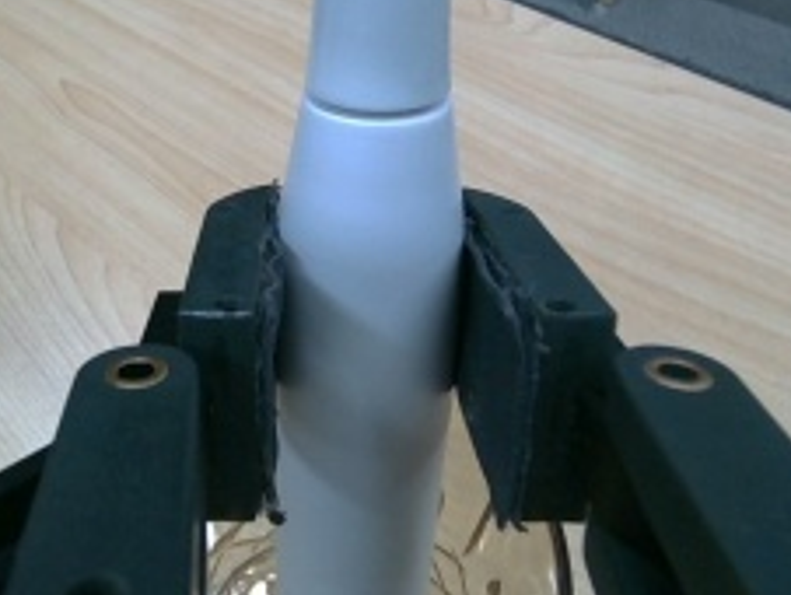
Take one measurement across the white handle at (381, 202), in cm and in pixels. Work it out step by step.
True size ≈ 2.1 cm
Edge pixels: (281, 202), (460, 202)
Size in the image = 460 - 281 = 179 px
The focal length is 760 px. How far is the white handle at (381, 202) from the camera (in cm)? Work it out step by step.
Distance = focal length * true size / size in the image = 760 * 2.1 / 179 = 8.9 cm
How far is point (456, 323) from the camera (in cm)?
9.4
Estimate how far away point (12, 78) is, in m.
0.354
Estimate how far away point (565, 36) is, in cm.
36.0
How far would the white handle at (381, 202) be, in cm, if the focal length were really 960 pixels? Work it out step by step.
Distance = focal length * true size / size in the image = 960 * 2.1 / 179 = 11.3 cm
